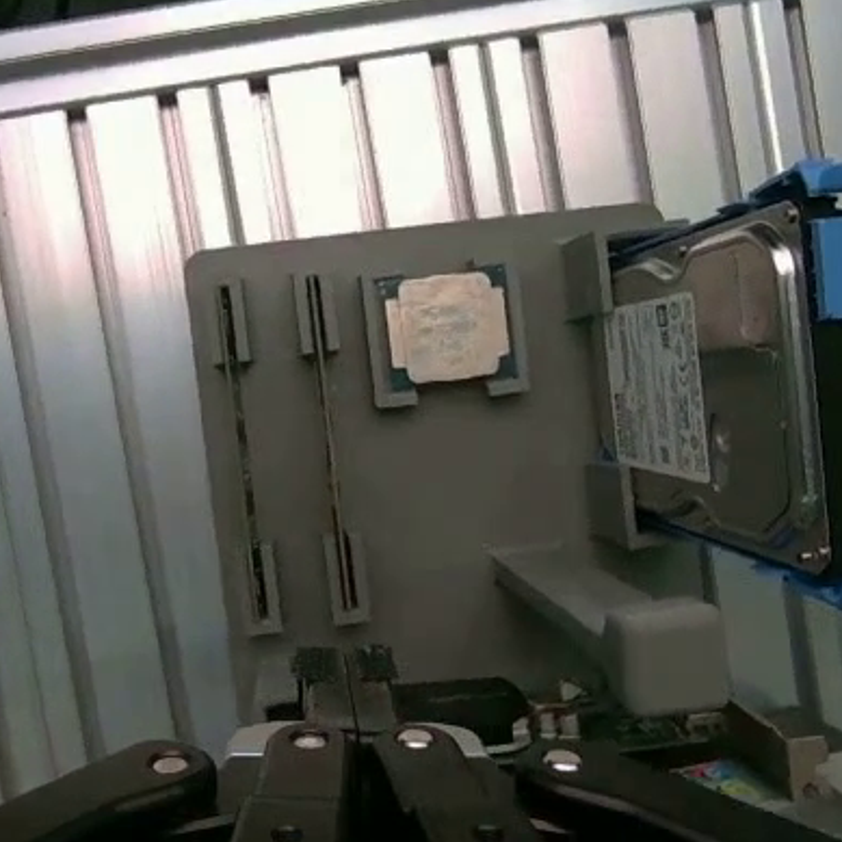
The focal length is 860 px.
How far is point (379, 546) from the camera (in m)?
0.364
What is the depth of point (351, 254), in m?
0.363
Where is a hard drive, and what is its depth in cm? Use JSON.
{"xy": [745, 462], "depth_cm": 25.1}
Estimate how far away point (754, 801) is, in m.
0.330
